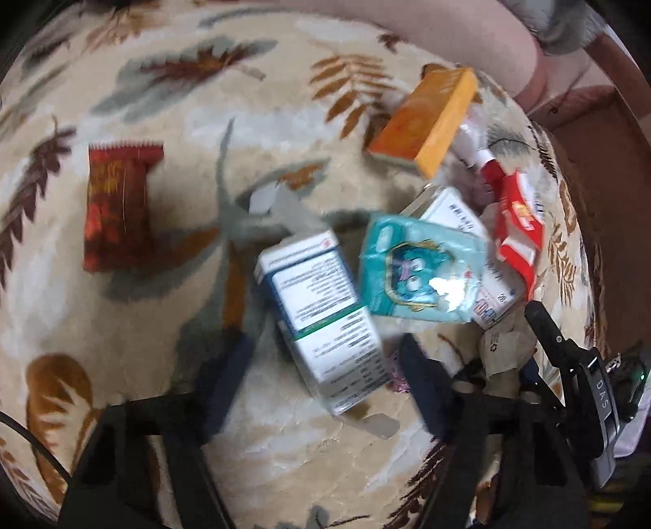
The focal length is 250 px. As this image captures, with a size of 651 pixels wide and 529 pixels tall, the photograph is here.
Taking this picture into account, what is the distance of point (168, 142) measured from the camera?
119mm

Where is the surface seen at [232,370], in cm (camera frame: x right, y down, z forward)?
(-3.5, 3.8, 8.6)

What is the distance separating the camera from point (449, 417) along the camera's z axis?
0.215ft

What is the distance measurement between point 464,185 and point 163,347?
26.4 cm

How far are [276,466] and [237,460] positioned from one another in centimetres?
2.3

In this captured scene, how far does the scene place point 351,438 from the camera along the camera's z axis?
0.12m

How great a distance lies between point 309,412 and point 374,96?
0.26 metres

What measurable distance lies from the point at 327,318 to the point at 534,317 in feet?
0.53

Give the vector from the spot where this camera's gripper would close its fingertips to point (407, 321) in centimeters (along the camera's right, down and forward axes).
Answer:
(5.4, -0.2, 2.3)

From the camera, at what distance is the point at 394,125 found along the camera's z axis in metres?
0.15

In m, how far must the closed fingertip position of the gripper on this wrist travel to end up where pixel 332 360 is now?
0.03

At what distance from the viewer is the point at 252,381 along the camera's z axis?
0.12 meters

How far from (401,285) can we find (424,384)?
0.06 meters

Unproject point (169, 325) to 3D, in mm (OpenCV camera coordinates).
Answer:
(-77, 28, 107)

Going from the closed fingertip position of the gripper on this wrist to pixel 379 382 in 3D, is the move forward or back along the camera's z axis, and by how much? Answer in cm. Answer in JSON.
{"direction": "back", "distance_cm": 2.7}

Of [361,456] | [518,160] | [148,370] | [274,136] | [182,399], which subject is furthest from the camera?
[518,160]

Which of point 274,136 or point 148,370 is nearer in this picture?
point 148,370

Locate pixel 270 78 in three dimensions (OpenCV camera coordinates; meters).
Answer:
(-0.042, -0.153, 0.153)

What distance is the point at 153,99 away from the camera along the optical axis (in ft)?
0.40

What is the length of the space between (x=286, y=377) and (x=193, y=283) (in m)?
0.07

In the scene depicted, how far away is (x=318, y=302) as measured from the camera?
10.2 centimetres

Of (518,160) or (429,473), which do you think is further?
(518,160)

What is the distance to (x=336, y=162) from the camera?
160 millimetres

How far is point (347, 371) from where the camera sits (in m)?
0.10

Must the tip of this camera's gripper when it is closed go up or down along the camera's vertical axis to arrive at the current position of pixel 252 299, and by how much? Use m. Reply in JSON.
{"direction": "up", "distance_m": 0.020}

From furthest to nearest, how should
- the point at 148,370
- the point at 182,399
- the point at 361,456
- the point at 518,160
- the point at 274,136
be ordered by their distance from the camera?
the point at 518,160 → the point at 274,136 → the point at 361,456 → the point at 148,370 → the point at 182,399

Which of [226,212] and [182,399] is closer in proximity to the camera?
[182,399]
